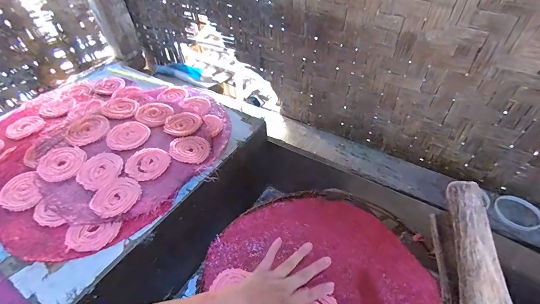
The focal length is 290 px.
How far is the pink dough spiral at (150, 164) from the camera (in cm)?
58.1
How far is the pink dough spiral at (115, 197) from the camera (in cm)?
52.7
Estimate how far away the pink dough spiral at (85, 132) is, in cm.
64.6
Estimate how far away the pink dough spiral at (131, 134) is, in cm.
63.9
